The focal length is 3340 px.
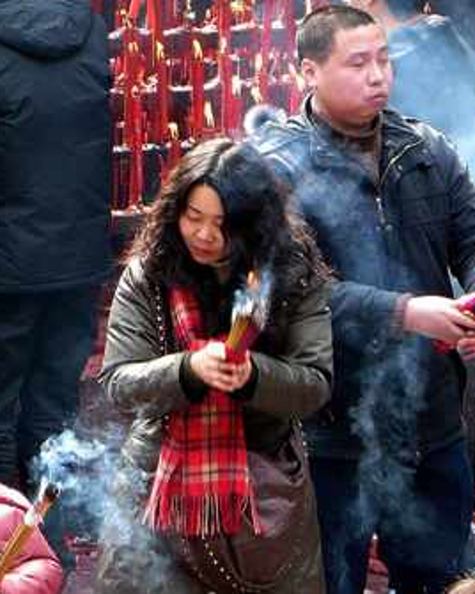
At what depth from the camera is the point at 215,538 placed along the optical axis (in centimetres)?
674

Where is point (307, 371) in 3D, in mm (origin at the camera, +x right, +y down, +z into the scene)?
(144, 153, 6884)

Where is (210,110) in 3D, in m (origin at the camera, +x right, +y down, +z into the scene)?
(-0.10, -0.65, 11.66)

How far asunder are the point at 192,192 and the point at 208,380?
533mm

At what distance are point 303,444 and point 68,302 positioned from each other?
9.08 ft

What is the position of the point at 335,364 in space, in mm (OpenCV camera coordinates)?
(227, 155, 7705)

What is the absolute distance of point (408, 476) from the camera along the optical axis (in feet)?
25.7

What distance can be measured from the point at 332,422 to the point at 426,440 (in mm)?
235

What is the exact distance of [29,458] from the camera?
400 inches

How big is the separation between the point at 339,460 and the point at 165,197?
1.08m

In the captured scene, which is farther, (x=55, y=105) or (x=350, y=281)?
(x=55, y=105)

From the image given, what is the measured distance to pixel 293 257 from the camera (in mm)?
6994

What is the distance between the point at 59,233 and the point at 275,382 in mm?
3025

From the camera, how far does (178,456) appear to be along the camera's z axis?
6.85m

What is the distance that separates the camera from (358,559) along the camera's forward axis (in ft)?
25.6

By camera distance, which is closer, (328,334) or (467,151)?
(328,334)

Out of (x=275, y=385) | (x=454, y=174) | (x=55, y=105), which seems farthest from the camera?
(x=55, y=105)

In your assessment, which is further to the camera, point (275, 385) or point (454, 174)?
point (454, 174)

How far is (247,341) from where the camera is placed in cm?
633

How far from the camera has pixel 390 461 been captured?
7.76 m

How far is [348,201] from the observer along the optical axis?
7690 mm

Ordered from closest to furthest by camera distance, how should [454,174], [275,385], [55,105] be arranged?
[275,385]
[454,174]
[55,105]

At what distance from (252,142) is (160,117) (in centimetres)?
394
